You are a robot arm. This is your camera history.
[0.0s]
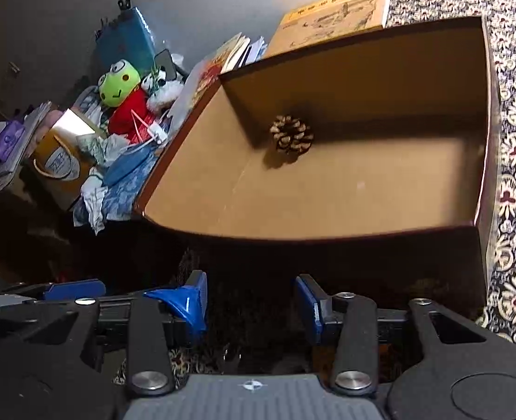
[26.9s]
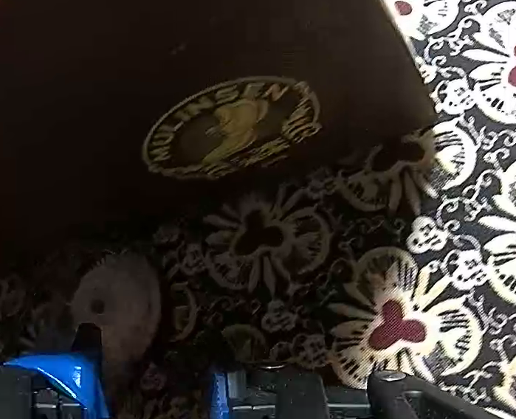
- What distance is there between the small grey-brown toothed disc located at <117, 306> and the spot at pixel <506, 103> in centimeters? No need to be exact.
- 14 cm
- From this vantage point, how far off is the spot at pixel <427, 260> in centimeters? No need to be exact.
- 15 cm
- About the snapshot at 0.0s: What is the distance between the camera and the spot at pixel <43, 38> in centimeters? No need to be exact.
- 104 cm
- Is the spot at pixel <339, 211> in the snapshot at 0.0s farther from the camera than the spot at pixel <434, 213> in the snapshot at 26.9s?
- Yes
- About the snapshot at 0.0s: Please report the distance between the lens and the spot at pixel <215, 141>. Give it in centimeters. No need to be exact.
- 42 cm
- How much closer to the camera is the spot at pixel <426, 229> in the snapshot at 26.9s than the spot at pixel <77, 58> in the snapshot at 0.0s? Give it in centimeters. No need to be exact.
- 94 cm
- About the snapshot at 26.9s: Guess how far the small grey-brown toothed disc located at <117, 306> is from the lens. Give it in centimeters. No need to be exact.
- 19 cm
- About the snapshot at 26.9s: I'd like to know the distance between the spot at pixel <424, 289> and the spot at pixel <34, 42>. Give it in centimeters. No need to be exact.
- 11 cm
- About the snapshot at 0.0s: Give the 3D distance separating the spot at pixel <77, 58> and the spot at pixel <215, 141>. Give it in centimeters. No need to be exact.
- 103 cm
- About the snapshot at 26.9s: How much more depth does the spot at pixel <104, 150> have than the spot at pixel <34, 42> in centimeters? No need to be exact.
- 4 cm
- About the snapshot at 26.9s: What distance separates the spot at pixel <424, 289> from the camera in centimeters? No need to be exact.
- 15 cm
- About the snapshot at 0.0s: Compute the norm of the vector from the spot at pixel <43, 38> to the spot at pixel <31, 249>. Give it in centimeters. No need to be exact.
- 155 cm
